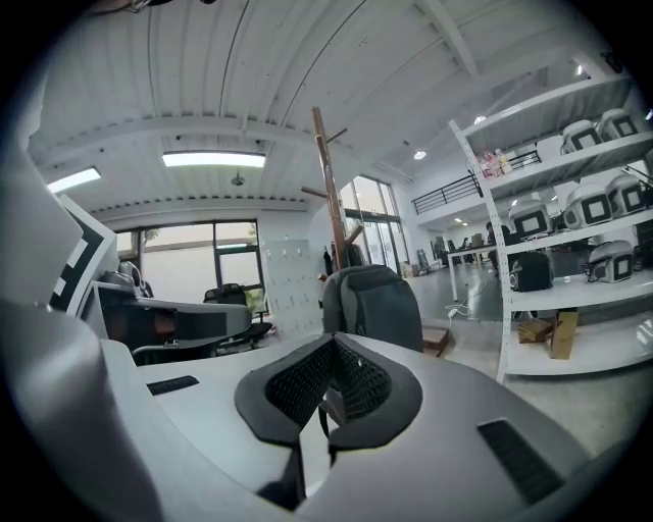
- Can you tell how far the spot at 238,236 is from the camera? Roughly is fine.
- approx. 118 in
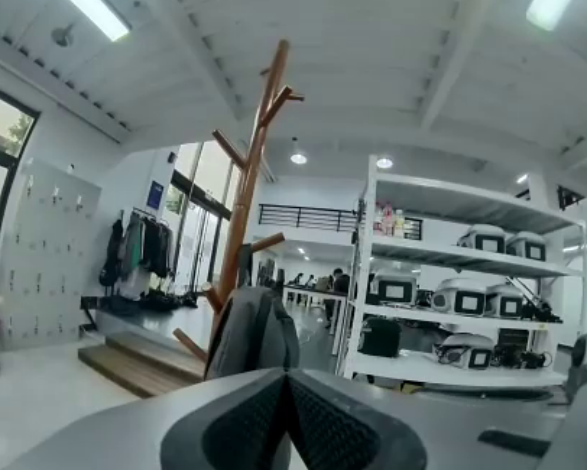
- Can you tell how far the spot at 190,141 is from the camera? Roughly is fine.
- approx. 97 in
